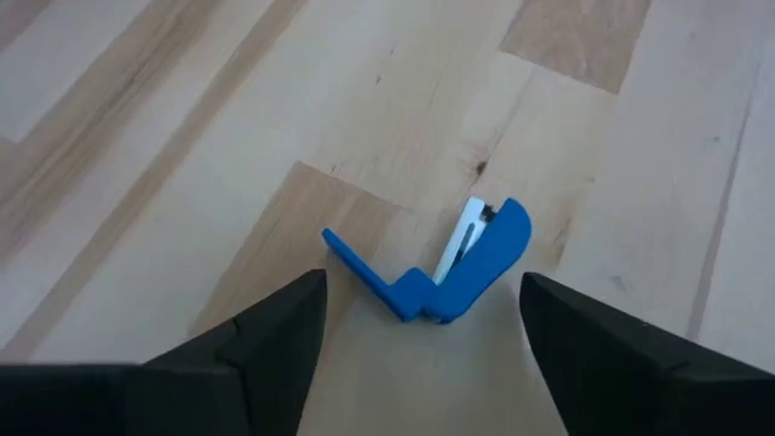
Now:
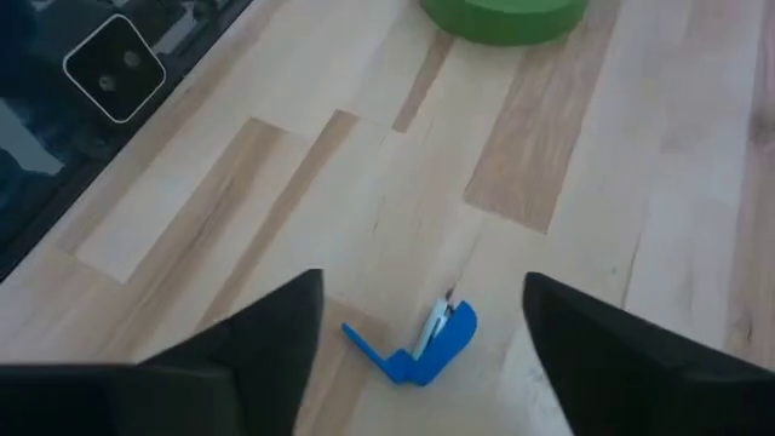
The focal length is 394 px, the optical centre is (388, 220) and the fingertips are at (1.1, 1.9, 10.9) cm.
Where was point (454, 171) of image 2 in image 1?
[488, 14]
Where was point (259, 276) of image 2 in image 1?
[214, 135]
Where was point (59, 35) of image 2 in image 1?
out of view
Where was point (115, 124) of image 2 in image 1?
out of view
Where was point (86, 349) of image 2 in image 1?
out of view
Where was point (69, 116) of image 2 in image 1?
out of view
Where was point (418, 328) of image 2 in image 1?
[441, 236]
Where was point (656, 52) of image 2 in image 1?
out of view
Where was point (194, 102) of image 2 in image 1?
out of view
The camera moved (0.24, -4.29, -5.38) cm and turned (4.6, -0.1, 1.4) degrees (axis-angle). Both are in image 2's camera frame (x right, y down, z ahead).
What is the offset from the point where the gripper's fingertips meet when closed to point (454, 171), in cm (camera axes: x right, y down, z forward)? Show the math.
In image 1: (488, 14)
Lens distortion: small
Without the rotation = (488, 14) rotated by (-4.6, 0.1, -1.4) degrees = (480, 50)
Parallax in y = 50 - 171 = -121 px
Pixels from centre = 50 - 220 = -170 px
Depth = (focal length * move down - pixels from centre * move ahead) / parallax = (394 * (-4.29) - (-170) * (-5.38)) / (-121) = (-1690.26 - 914.6) / (-121) = -2604.86 / (-121) = 21.5 cm
Right of the camera = (x - centre x) * depth / focal length = (454 - 388) * 21.5 / 394 = 3.6 cm
Down from the camera = (y - centre y) * depth / focal length = (171 - 220) * 21.5 / 394 = -2.7 cm
From the fingertips = (right, down, depth) - fingertips = (3.6, -2.7, 21.5) - (1.1, 1.9, 10.9) = (2.5, -4.6, 10.6) cm
Between the fingers? no
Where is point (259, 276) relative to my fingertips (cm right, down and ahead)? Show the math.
In image 1: (214, 135)
Lens distortion: small
Without the rotation = (214, 135) rotated by (-4.6, 0.1, -1.4) degrees = (216, 172)
Parallax in y = 172 - 276 = -104 px
Pixels from centre = 172 - 220 = -48 px
Depth = (focal length * move down - pixels from centre * move ahead) / parallax = (394 * (-4.29) - (-48) * (-5.38)) / (-104) = (-1690.26 - 258.24) / (-104) = -1948.5 / (-104) = 18.7 cm
Right of the camera = (x - centre x) * depth / focal length = (259 - 388) * 18.7 / 394 = -6.1 cm
Down from the camera = (y - centre y) * depth / focal length = (276 - 220) * 18.7 / 394 = 2.7 cm
From the fingertips = (right, down, depth) - fingertips = (-6.1, 2.7, 18.7) - (1.1, 1.9, 10.9) = (-7.2, 0.8, 7.8) cm
Between the fingers? no
